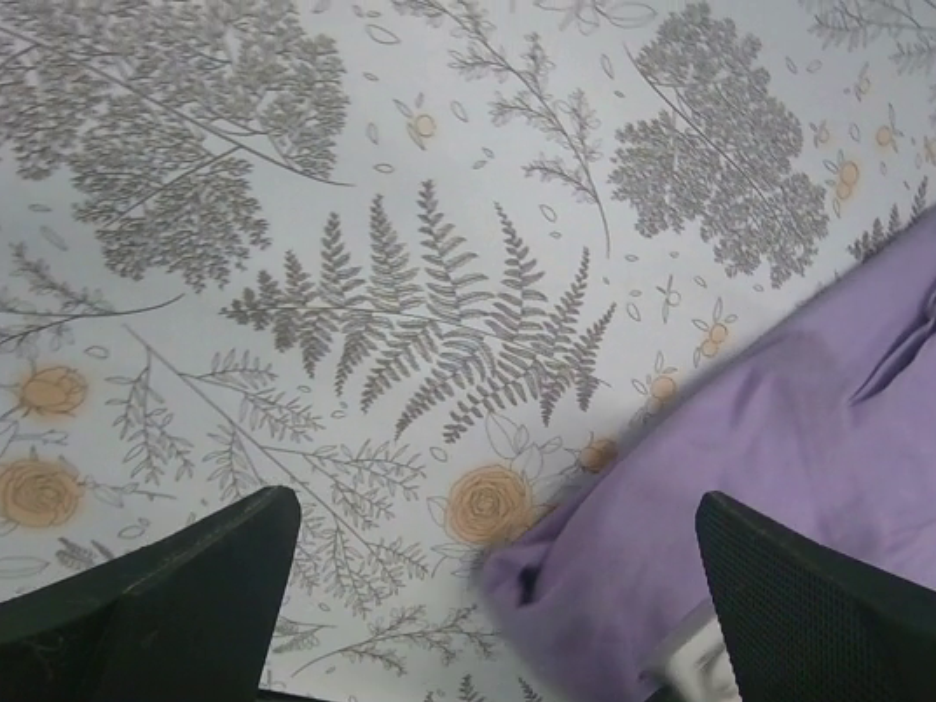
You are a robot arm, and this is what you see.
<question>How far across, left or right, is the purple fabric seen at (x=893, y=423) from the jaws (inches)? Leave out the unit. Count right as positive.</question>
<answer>8.5</answer>
